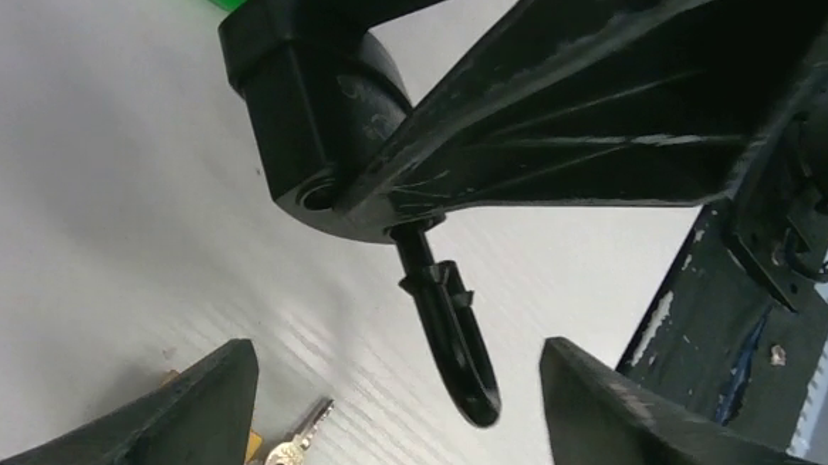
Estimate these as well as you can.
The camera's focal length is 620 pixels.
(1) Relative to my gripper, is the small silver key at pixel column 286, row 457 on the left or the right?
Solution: left
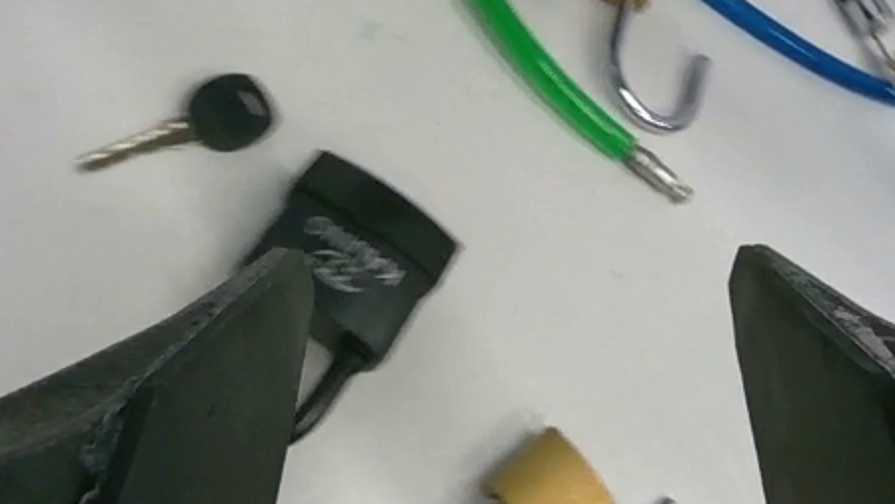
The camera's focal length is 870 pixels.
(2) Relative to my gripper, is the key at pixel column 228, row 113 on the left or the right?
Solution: left
